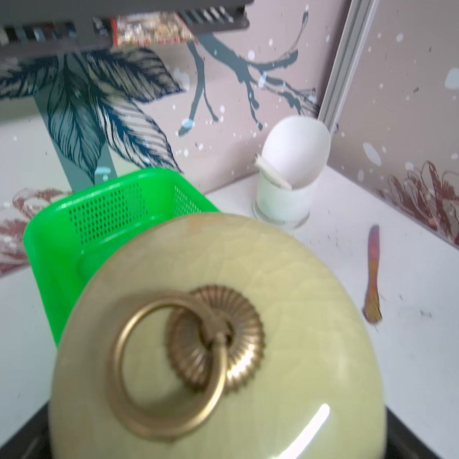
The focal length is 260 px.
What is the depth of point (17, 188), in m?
0.426
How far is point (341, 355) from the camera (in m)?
0.060
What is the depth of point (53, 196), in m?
0.465
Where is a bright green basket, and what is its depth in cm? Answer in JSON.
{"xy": [78, 231], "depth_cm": 45.6}
